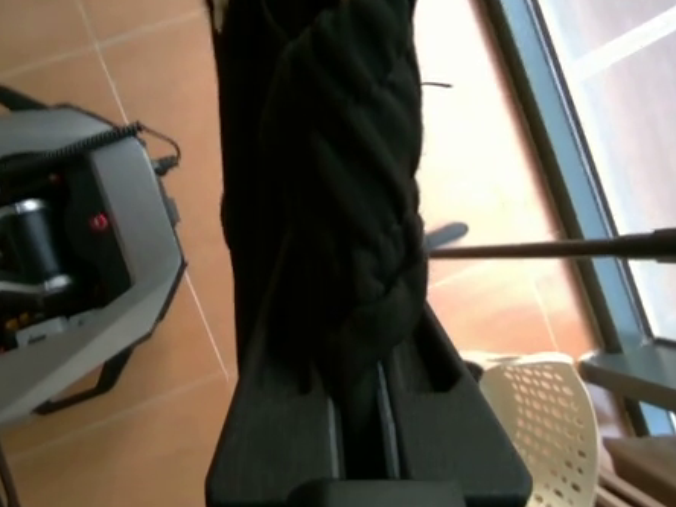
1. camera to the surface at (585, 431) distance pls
41.8 in
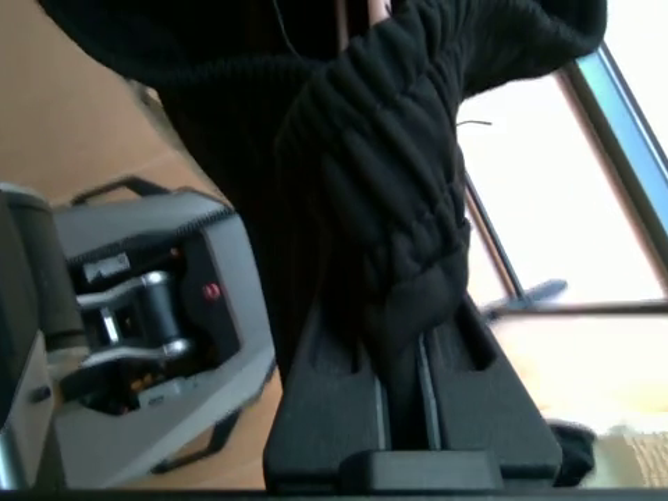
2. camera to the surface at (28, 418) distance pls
12.3 in
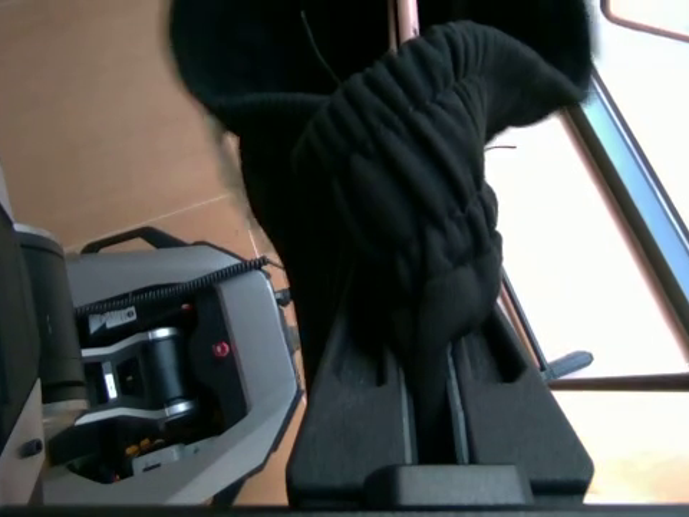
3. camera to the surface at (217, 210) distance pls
47.9 in
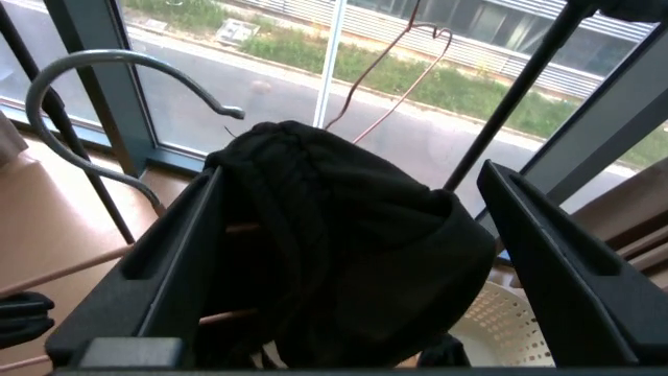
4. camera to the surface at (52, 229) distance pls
46.3 in
